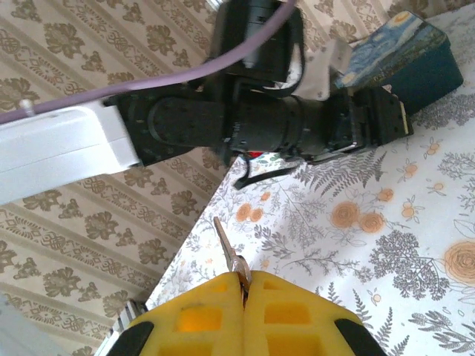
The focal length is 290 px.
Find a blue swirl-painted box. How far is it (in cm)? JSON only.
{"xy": [406, 55], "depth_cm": 36.2}
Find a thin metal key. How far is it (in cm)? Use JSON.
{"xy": [236, 262], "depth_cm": 9.1}
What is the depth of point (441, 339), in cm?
24.6
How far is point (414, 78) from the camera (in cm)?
36.3
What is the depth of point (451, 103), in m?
0.366
